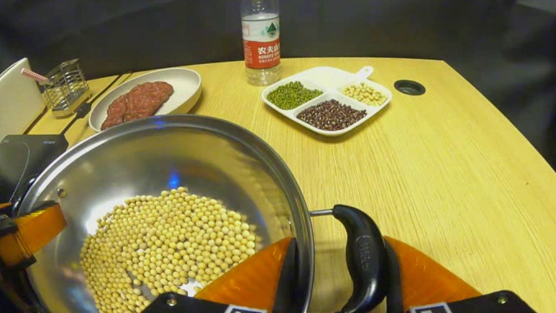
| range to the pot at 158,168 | 25.2 cm |
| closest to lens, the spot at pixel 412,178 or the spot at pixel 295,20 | The spot at pixel 412,178 |
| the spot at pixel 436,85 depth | 39.6 cm |
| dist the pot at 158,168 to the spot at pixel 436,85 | 46.1 cm |
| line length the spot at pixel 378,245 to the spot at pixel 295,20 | 50.8 cm |
